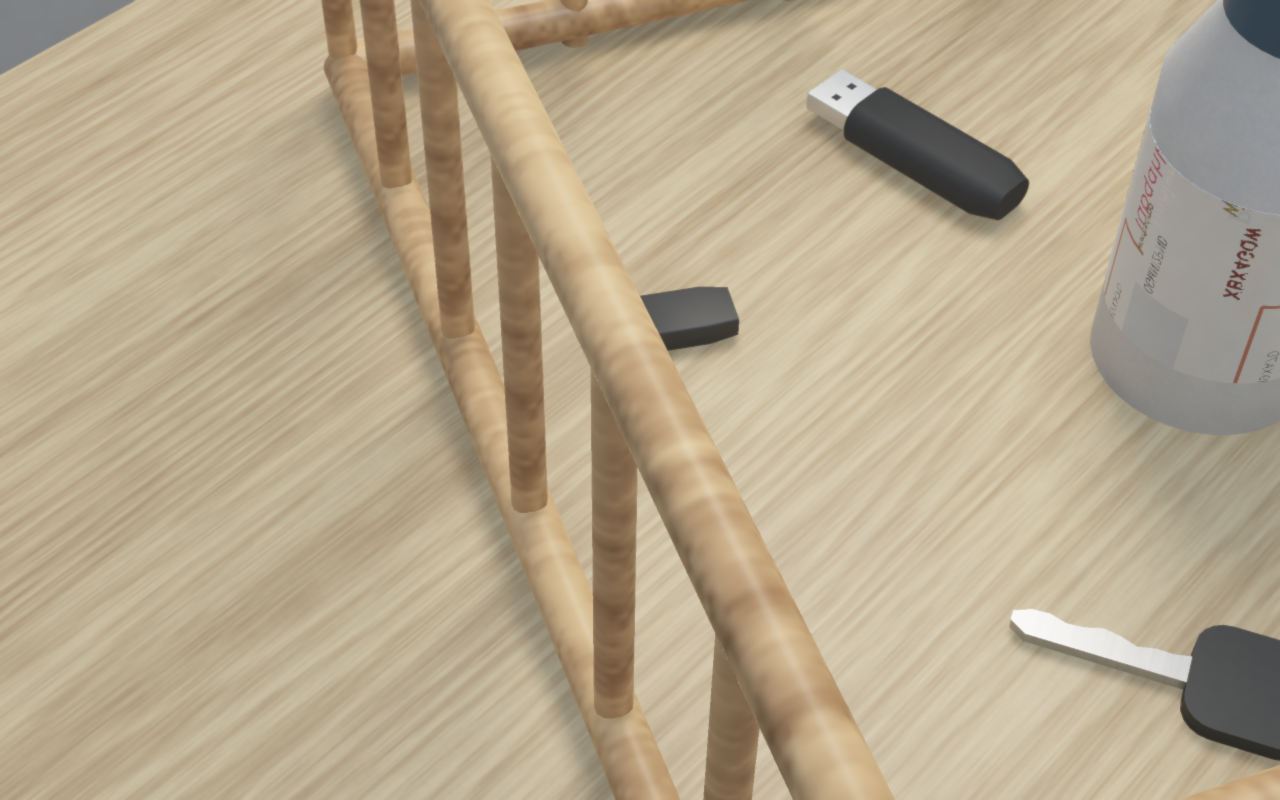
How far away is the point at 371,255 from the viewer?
0.403 meters

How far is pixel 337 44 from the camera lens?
426 millimetres

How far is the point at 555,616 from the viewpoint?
1.086 feet

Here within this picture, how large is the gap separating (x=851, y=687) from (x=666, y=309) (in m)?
0.091

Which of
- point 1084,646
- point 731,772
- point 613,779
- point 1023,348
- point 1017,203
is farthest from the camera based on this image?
point 1017,203

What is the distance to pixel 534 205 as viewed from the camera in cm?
26.3

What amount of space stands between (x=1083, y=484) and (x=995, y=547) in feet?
0.078

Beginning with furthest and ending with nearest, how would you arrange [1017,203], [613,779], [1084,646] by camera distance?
[1017,203] → [1084,646] → [613,779]

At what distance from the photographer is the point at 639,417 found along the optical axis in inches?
9.35

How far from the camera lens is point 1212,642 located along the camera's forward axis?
0.337m

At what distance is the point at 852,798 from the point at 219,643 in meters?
0.167

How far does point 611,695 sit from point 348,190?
0.498 feet

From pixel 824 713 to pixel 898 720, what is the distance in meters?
0.126

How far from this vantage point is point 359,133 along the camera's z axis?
414 millimetres

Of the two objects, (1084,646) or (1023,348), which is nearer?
(1084,646)

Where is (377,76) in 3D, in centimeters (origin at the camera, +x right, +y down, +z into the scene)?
(-5.1, -6.3, 37.9)

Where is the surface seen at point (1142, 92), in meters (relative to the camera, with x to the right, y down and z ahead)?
(0.115, -0.070, 0.441)

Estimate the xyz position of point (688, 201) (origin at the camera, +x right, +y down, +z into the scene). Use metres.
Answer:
(0.010, -0.043, 0.415)

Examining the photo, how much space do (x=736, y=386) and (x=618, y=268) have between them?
0.421 ft

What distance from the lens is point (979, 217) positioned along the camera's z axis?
41.3 centimetres

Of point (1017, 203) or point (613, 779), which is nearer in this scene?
point (613, 779)

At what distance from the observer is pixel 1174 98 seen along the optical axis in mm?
334

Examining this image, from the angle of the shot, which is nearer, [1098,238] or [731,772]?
[731,772]
